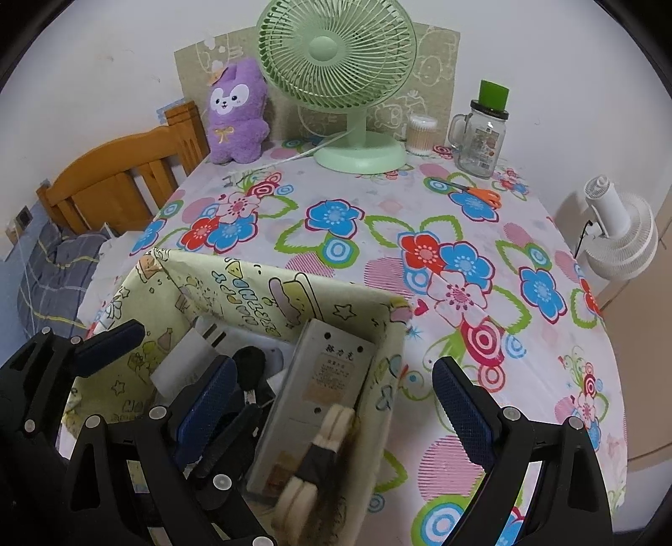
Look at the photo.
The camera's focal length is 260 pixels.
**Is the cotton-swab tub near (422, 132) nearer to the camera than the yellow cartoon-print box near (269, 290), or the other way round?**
yellow cartoon-print box

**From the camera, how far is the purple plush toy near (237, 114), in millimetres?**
376

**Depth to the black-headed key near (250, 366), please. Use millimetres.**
185

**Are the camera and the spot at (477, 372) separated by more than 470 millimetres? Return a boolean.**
false

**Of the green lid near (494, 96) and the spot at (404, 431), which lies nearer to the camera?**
spot at (404, 431)

